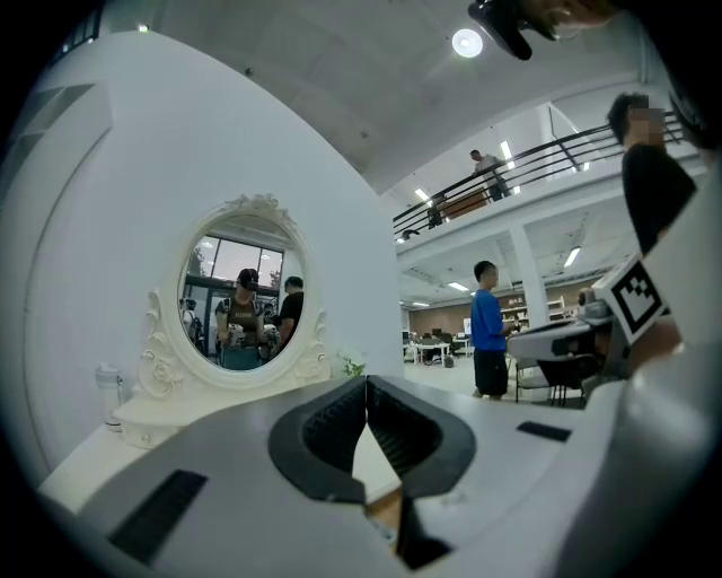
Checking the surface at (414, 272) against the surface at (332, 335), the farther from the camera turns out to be the surface at (414, 272).
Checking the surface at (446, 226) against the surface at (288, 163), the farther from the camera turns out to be the surface at (446, 226).
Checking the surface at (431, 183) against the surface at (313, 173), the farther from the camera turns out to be the surface at (431, 183).
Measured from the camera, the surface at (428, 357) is 5.84 m away.
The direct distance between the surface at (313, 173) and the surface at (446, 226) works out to 2.65 m.
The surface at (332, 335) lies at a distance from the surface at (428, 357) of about 6.19 m.
